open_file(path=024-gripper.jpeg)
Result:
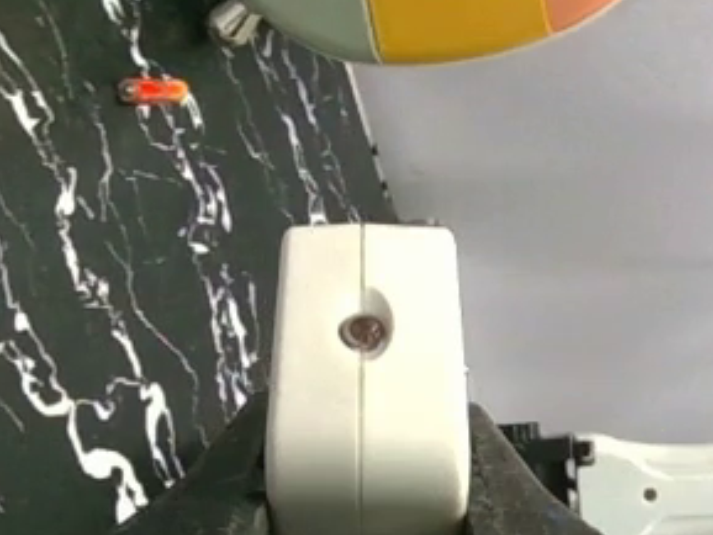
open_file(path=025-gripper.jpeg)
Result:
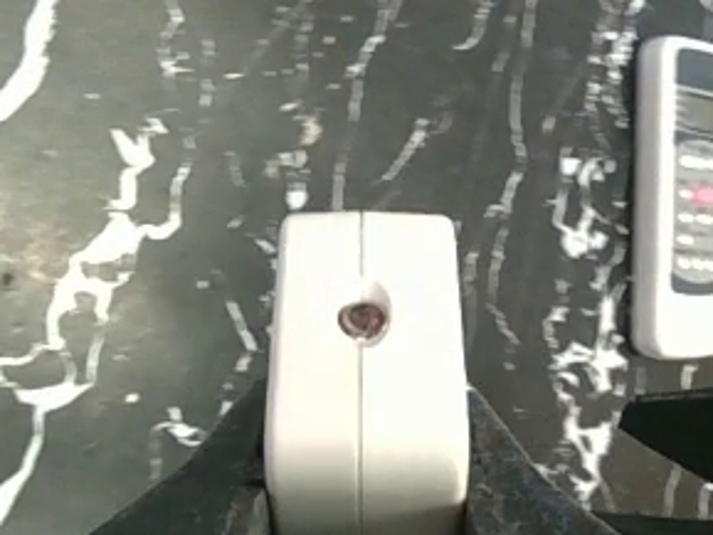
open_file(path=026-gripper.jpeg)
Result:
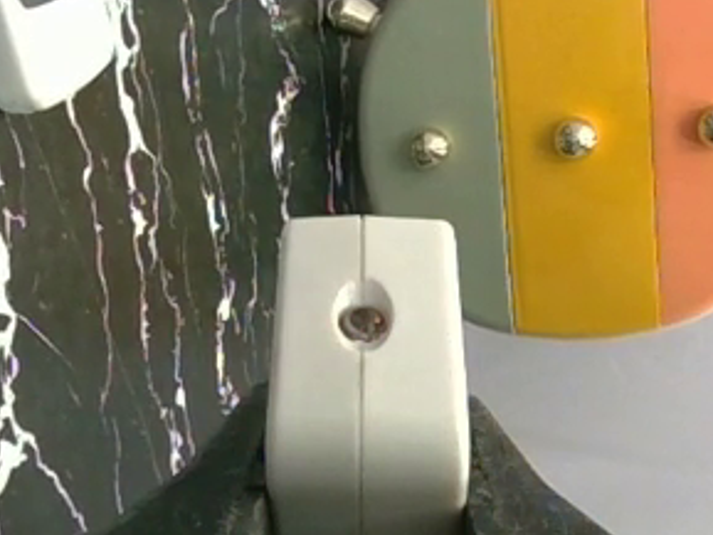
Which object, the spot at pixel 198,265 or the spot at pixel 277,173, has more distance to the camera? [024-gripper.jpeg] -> the spot at pixel 277,173
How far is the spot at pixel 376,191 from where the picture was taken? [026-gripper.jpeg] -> roughly 0.600 metres
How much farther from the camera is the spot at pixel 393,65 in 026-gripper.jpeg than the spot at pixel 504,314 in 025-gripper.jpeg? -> 0.182 metres
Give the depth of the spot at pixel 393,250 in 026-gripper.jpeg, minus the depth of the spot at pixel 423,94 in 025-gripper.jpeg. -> -0.253 metres
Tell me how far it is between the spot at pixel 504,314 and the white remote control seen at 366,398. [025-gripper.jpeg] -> roughly 0.294 metres
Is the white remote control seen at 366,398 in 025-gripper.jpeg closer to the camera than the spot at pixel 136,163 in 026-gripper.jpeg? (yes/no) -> yes
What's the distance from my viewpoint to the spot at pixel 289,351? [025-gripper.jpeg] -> roughly 0.113 metres
